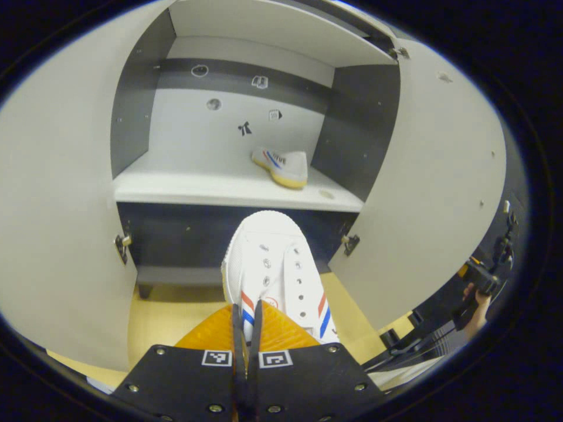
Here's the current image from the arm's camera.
**Question:** Which is nearest the camera out of point (167, 320) and point (201, 98)?
**Answer:** Point (167, 320) is in front.

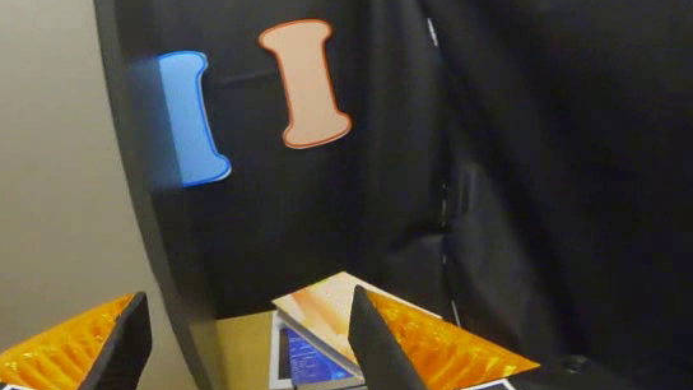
**Question:** Which is nearest the camera out of point (19, 38) and point (405, 86)?
**Answer:** Point (19, 38) is in front.

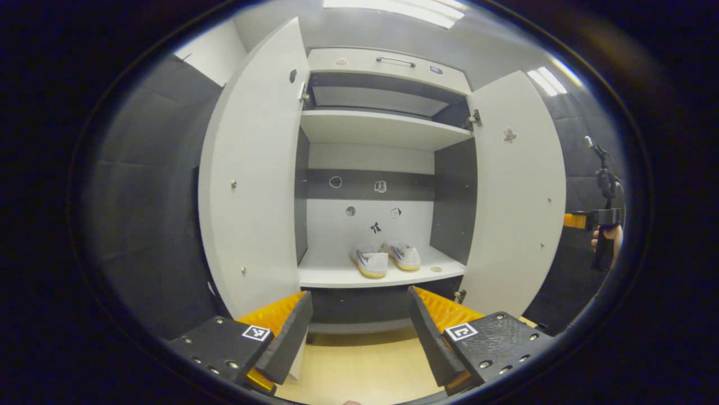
**Question:** Which is nearest the camera out of point (314, 137) and point (294, 266)?
**Answer:** Point (294, 266) is in front.

